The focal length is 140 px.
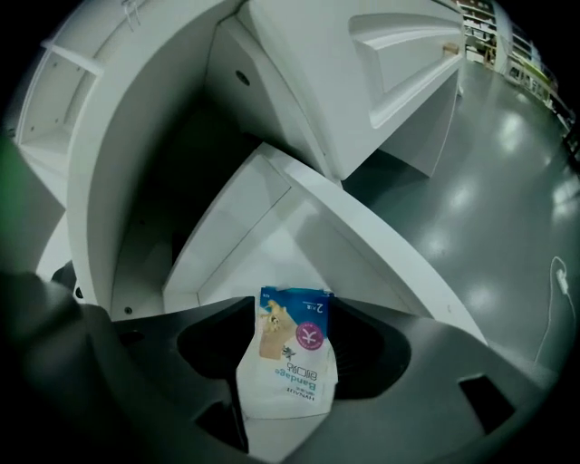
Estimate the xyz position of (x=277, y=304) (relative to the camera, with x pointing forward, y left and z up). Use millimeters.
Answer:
(145, 13, -83)

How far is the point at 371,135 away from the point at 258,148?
0.378 feet

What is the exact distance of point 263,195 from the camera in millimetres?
179

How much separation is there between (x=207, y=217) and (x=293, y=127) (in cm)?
13.9

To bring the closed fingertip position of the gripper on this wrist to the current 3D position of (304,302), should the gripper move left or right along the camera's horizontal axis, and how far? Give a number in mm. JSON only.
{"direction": "right", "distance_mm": 23}

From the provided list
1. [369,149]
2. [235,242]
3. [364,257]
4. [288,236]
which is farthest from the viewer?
[235,242]

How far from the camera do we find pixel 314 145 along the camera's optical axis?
9.0cm

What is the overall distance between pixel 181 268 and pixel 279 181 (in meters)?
0.207

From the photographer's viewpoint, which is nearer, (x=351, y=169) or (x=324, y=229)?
(x=351, y=169)

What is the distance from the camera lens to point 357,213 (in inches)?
2.67

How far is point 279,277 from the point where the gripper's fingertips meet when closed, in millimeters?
66

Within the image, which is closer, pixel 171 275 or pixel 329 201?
pixel 329 201

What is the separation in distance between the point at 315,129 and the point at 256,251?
173 millimetres

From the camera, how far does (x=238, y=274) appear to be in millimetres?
211

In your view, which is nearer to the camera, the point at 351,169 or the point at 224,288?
the point at 351,169

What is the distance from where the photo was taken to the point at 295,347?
122mm

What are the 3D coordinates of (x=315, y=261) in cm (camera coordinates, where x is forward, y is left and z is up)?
(15.4, -3.1, -3.5)

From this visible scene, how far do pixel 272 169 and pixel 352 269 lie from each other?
0.147 meters

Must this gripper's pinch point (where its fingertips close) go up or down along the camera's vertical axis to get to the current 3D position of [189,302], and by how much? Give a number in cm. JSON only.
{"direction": "down", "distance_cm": 10.0}

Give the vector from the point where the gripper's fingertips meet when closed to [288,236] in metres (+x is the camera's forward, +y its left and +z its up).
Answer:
(0.075, -0.007, 0.046)

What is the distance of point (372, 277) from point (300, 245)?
0.090 metres

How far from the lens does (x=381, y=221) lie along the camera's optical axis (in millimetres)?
60

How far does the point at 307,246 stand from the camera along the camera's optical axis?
0.538ft

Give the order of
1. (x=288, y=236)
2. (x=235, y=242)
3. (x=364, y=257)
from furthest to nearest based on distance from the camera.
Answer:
(x=235, y=242) > (x=288, y=236) > (x=364, y=257)

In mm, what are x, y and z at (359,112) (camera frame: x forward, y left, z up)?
(72, -49, 83)

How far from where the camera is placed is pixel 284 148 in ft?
0.465

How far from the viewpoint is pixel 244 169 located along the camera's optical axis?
0.462ft
